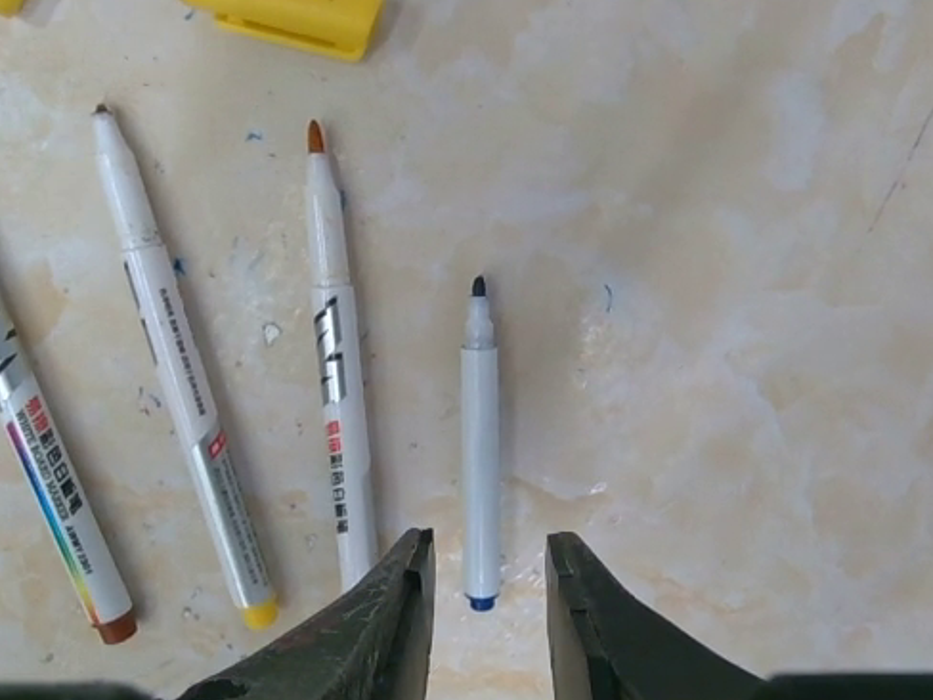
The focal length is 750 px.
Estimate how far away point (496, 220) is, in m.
0.178
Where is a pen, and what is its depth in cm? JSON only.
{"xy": [480, 354], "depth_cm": 18.0}
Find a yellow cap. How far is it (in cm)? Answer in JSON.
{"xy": [285, 8], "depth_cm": 15.3}
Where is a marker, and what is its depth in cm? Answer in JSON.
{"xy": [144, 257], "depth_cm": 16.9}
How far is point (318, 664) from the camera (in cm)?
8.0
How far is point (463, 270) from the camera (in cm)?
18.1
